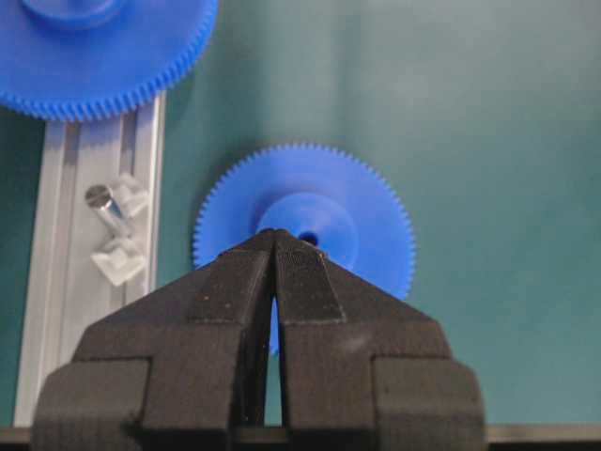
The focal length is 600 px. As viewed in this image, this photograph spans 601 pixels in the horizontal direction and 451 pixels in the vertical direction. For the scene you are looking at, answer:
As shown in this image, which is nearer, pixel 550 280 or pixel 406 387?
pixel 406 387

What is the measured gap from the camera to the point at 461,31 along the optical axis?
1.323 feet

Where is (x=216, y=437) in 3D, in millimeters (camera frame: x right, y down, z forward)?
(-10, 30, 82)

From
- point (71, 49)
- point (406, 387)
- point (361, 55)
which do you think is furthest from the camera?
point (361, 55)

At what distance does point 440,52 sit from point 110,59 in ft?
0.700

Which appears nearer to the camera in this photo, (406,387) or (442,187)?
(406,387)

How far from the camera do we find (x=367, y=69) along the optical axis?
38.8cm

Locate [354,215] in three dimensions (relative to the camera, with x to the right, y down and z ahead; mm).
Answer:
(36, -3, 333)

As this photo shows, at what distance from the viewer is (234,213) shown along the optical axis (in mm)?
328

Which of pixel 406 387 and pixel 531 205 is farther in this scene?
pixel 531 205

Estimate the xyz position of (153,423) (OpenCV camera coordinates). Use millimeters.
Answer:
(-19, 28, 83)

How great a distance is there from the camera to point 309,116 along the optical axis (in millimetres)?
375

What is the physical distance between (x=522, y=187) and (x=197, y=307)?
0.315 metres

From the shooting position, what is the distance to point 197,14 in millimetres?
320

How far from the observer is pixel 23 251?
336 millimetres

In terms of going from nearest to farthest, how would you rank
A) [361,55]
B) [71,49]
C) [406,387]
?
[406,387] < [71,49] < [361,55]

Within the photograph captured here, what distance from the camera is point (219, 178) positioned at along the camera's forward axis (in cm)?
35.7

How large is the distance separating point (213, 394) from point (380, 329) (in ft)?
0.091

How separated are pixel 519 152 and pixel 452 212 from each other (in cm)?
6.3

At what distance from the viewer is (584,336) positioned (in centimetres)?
34.4

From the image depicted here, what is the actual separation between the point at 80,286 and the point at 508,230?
0.247 metres

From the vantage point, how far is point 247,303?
0.106m

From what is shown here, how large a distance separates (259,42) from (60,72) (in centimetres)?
13.2
